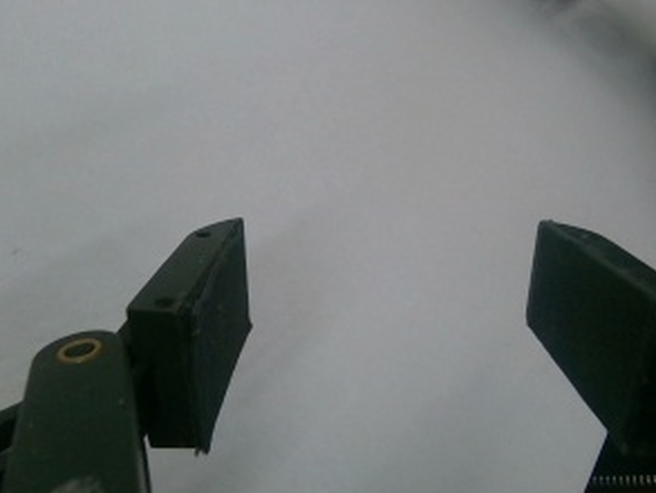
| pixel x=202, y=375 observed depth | 7 cm |
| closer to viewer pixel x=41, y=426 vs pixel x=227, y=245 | pixel x=41, y=426 |
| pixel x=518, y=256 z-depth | 22 cm |
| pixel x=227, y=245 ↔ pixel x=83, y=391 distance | 4 cm |
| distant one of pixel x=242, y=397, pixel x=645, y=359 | pixel x=242, y=397 |
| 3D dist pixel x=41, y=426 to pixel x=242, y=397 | 10 cm |
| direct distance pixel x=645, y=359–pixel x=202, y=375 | 7 cm |
